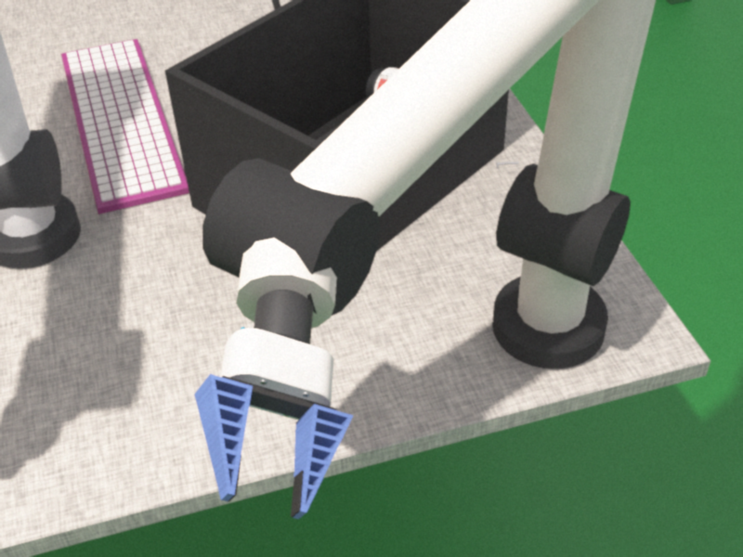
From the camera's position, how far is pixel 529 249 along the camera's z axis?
104.5 centimetres

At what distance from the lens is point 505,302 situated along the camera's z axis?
1167 mm

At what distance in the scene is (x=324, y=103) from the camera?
1.47m

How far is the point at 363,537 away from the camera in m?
1.72

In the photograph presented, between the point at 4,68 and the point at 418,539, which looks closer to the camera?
the point at 4,68

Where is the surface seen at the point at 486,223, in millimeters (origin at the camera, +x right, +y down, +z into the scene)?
(155, -75, 1324)

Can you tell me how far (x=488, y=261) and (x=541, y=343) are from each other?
0.18m

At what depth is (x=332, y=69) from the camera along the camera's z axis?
4.753 ft

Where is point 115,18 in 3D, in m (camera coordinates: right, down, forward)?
(-0.458, -0.467, 1.754)

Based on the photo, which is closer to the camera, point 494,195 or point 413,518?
point 494,195

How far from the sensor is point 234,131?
118.1 centimetres

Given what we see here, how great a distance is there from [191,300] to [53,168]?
251mm

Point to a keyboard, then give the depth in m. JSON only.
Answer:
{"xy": [122, 127], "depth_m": 1.479}

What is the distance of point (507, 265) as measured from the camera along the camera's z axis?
1.26 m

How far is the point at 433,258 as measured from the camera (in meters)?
1.28

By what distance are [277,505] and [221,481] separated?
44.84 inches

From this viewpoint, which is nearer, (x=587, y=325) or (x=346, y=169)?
(x=346, y=169)

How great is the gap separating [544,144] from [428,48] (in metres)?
0.23
